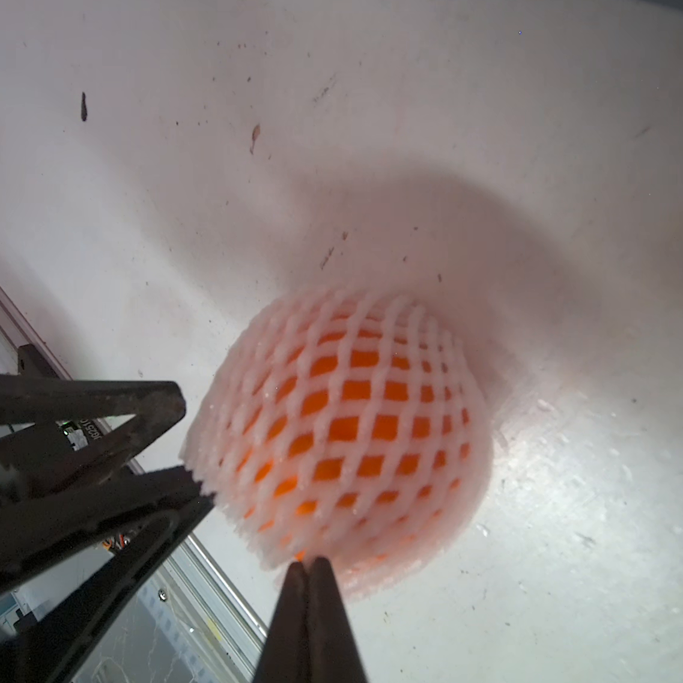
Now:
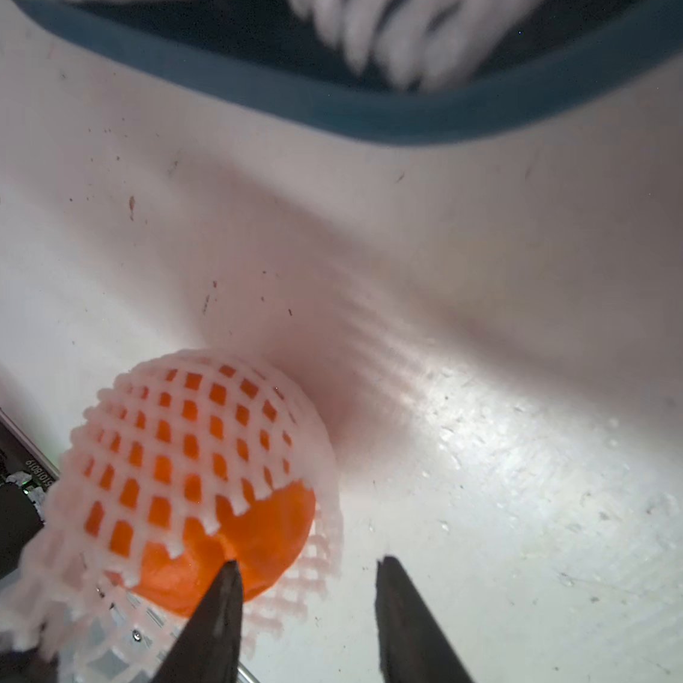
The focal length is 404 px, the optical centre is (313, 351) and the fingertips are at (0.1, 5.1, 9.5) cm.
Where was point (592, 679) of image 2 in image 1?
out of view
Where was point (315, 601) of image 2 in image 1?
[388, 596]
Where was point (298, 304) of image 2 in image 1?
[450, 270]
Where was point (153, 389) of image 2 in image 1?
[313, 326]
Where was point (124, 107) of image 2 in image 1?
[271, 19]
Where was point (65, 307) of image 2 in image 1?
[144, 243]
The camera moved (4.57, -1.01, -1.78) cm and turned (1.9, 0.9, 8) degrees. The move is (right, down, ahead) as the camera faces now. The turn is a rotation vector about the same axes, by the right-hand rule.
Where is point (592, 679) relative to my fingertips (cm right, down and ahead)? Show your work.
Same point in image 1: out of view, so can't triangulate
Depth by eye: about 13.6 cm
Right of the camera: about 9.4 cm
Down from the camera: about 10.3 cm
From the fingertips = (right, down, depth) - fingertips = (9.4, 10.3, 13.6) - (0.1, 5.1, 9.5) = (9.3, 5.2, 4.1) cm
Would closing now pinch that exact spot? no
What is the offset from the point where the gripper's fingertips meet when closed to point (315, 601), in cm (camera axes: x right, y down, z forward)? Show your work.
Same point in image 1: (388, 596)
Lens distortion: small
With the camera's turn undone = (388, 596) rotated by (-1.9, -0.9, -8) degrees = (418, 601)
Parallax in x = 418 - 315 = 103 px
Pixels from centre = 418 - 313 = 105 px
Depth = (focal length * move right - pixels from centre * move ahead) / parallax = (404 * 4.57 - 105 * (-1.78)) / 103 = (1846.28 - (-186.9)) / 103 = 2033.18 / 103 = 19.7 cm
Right of the camera: about 0.1 cm
Down from the camera: about 11.3 cm
From the fingertips = (right, down, depth) - fingertips = (0.1, 11.3, 19.7) - (0.1, 5.1, 9.5) = (0.0, 6.2, 10.2) cm
Would closing now pinch that exact spot? no
